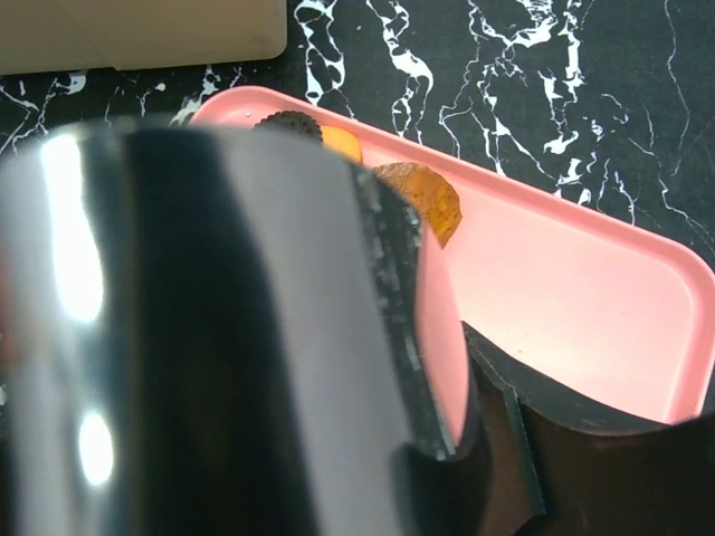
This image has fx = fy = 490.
For my depth test, please say which of the point at (588,361) and the point at (343,102) is the farther object.
Answer:
The point at (343,102) is further.
depth from camera for the point at (103,84)
Answer:
It's about 31 centimeters away.
I want to know how far the point at (431,199) is from the camera.
Answer:
Its depth is about 25 centimeters.
what depth is the point at (560,24) at
Answer:
Looks like 30 centimeters.
For this image, determine the depth of the point at (344,26).
Answer:
Close to 31 centimeters.
So is the point at (438,68) further from the camera than 40 centimeters, would you say?
Answer:
No
